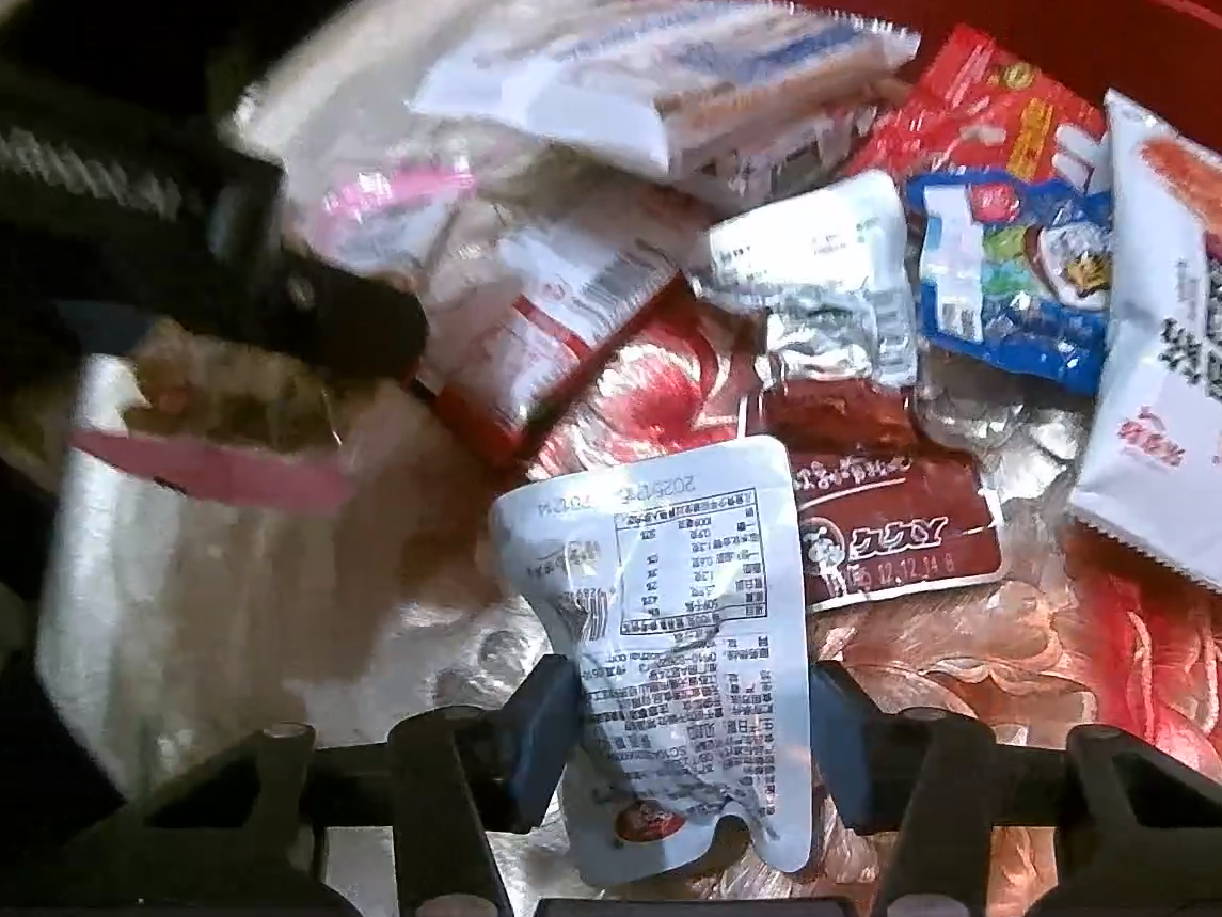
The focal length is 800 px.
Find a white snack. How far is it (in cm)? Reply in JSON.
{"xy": [654, 83], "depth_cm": 18.0}
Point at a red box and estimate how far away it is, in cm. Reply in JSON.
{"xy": [1123, 15], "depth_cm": 18.9}
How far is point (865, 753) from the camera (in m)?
0.098
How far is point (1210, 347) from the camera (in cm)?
16.3
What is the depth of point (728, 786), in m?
0.137
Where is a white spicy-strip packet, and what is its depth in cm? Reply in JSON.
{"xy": [660, 574], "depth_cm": 14.4}
